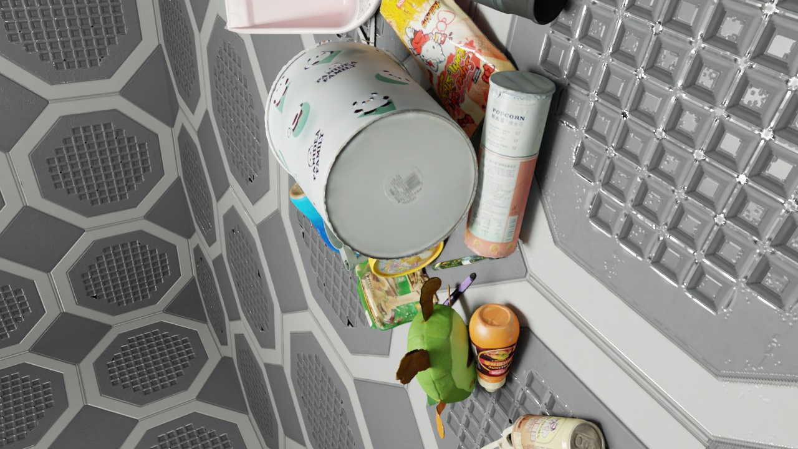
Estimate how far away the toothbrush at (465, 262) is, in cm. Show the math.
Opposite edges: (434, 270), (497, 258)
Actual size parallel to the image plane ≈ 9.4 cm
Size in the image = √((497 - 434)² + (270 - 258)²) = 64 px
Focal length ≈ 570 px
Distance = focal length · actual size / size in the image = 570 · 9.4 / 64 = 83.7 cm
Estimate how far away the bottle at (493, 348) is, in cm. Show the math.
Opposite edges: (484, 304), (499, 388)
Actual size parallel to the image plane ≈ 12.0 cm
Size in the image = √((499 - 484)² + (388 - 304)²) = 85 px
Distance = focal length · actual size / size in the image = 570 · 12.0 / 85 = 80.5 cm
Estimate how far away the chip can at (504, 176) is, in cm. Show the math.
Opposite edges: (525, 71), (480, 256)
Actual size parallel to the image plane ≈ 22.3 cm
Size in the image = √((525 - 480)² + (256 - 71)²) = 190 px
Distance = focal length · actual size / size in the image = 570 · 22.3 / 190 = 66.9 cm
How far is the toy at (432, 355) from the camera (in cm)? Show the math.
Opposite edges: (439, 279), (440, 437)
Actual size parallel to the image plane ≈ 22.7 cm
Size in the image = √((440 - 439)² + (437 - 279)²) = 158 px
Distance = focal length · actual size / size in the image = 570 · 22.7 / 158 = 81.9 cm
